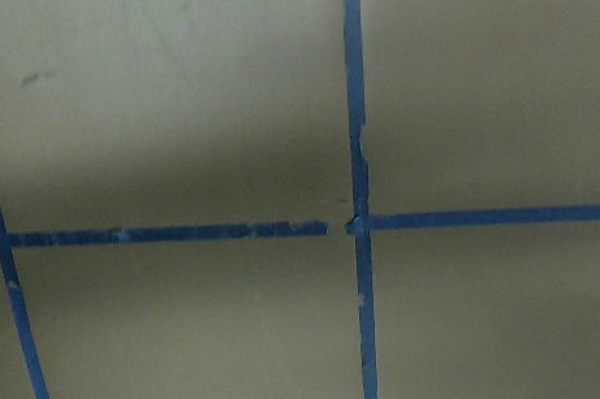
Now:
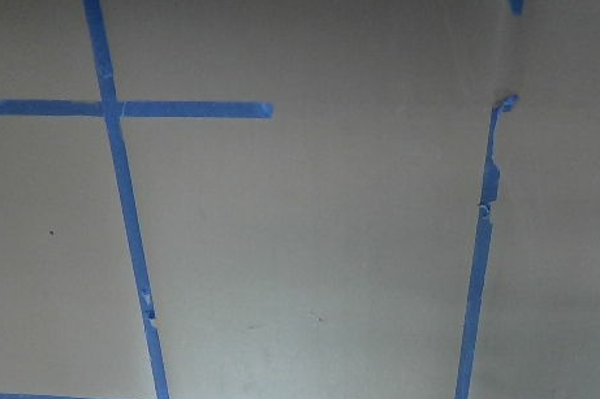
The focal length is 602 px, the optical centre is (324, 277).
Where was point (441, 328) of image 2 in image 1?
out of view
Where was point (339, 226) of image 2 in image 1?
out of view
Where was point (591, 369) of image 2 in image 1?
out of view
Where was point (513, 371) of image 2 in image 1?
out of view
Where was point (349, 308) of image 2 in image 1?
out of view
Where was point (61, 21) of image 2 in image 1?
out of view
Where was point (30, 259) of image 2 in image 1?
out of view
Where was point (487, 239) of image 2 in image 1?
out of view
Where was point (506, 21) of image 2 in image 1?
out of view
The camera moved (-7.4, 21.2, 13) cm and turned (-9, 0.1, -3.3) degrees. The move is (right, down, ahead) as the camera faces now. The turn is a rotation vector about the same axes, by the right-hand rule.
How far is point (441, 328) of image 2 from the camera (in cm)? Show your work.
Match in image 1: out of view, so can't triangulate
Estimated depth ≈ 43.3 cm
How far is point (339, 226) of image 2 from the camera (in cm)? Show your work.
Match in image 1: out of view, so can't triangulate
Estimated depth ≈ 40.0 cm
